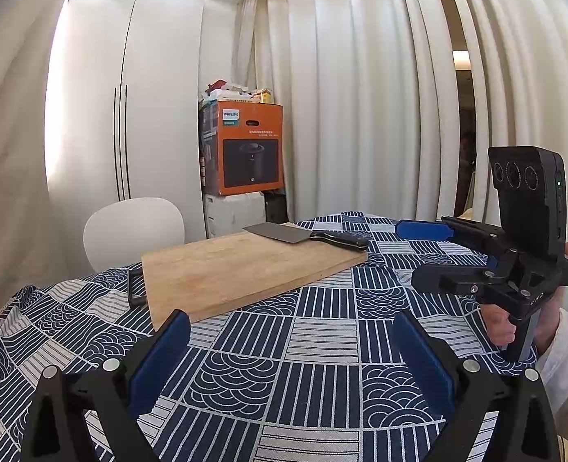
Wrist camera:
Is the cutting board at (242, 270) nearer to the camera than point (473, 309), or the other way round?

point (473, 309)

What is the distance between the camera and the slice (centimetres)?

I can't answer that: there isn't a slice in the photo.

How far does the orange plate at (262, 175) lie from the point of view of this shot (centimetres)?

I can't find the orange plate in this picture.

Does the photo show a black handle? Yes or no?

yes

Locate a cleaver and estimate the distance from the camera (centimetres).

(291, 233), 50.9 cm

